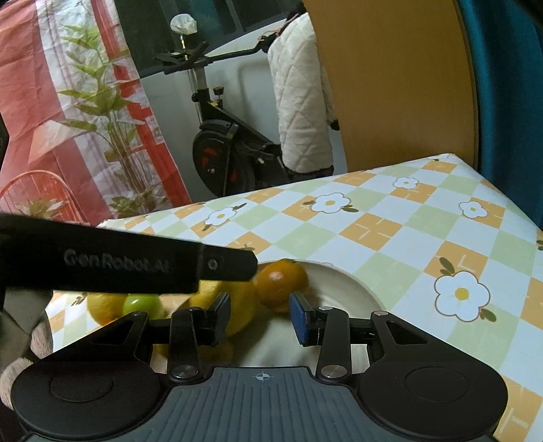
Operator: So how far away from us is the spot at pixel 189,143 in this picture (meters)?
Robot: 1.496 meters
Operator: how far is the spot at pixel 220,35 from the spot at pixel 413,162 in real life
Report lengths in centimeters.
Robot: 149.8 centimeters
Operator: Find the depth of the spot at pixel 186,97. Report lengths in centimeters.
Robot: 139.8 centimeters
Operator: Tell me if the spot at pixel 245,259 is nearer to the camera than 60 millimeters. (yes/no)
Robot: no
